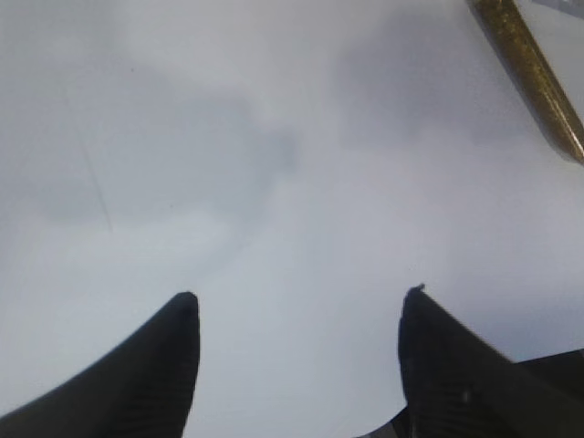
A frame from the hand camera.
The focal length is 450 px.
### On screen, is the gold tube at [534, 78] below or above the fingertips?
Above

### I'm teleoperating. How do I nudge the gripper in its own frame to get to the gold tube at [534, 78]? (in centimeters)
Right by 10.9 centimeters, up by 5.2 centimeters and forward by 11.7 centimeters

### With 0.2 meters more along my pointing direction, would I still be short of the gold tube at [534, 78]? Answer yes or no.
No

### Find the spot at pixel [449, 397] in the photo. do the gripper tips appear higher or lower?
Higher

